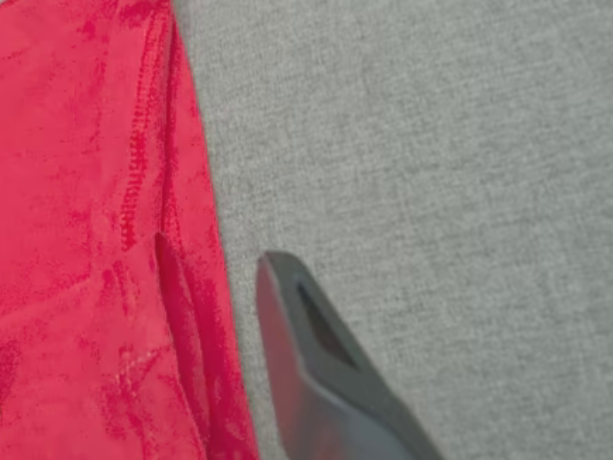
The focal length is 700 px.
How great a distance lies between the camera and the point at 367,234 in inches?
7.35

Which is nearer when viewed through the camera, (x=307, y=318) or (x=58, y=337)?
(x=307, y=318)

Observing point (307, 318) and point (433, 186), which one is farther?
point (433, 186)

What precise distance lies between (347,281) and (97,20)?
129 mm

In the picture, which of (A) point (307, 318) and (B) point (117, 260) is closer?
(A) point (307, 318)

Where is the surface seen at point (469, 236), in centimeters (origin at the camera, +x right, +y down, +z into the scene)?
(3.7, 0.1, 18.2)

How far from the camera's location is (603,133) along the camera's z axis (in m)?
0.188

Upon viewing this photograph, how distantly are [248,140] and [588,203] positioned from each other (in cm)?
8.4

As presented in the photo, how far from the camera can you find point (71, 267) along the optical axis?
0.196m

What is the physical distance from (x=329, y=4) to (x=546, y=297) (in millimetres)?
108

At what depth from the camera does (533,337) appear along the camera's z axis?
169mm

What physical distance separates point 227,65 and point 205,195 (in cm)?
4.7

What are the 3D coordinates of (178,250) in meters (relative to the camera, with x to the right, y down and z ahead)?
(-0.034, 0.006, 0.190)

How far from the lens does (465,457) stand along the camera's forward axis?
0.526ft

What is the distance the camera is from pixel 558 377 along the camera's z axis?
165 millimetres

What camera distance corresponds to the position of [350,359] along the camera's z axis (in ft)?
0.302

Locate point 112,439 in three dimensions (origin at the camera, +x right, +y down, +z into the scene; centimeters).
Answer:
(-4.6, 5.1, 16.7)

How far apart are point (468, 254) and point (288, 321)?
92 millimetres

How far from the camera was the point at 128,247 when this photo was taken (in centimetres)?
18.6

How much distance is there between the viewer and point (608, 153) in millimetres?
185

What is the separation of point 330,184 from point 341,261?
0.022 meters
